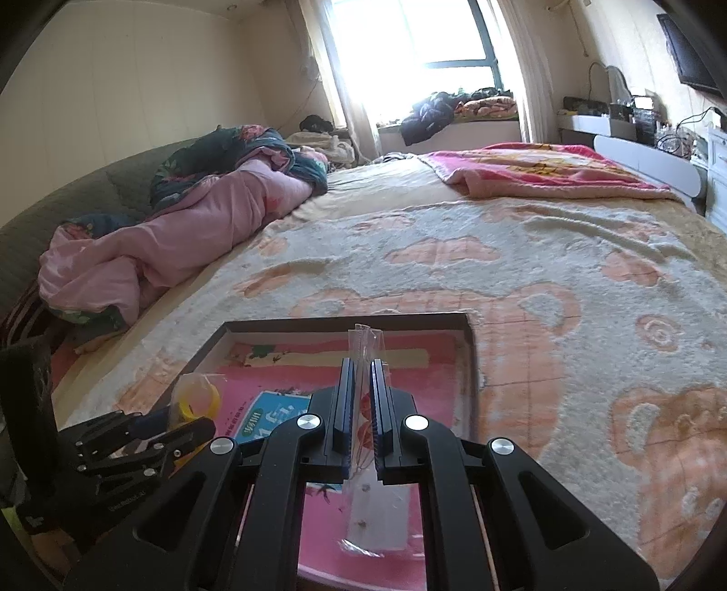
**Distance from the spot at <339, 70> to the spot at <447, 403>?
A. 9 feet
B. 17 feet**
A

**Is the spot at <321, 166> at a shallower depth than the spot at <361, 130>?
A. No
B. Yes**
B

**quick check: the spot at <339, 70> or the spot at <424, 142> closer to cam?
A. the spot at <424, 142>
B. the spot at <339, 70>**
B

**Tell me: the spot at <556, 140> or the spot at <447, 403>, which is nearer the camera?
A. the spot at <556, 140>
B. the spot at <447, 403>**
B

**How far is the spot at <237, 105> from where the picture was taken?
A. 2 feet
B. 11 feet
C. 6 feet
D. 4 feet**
C

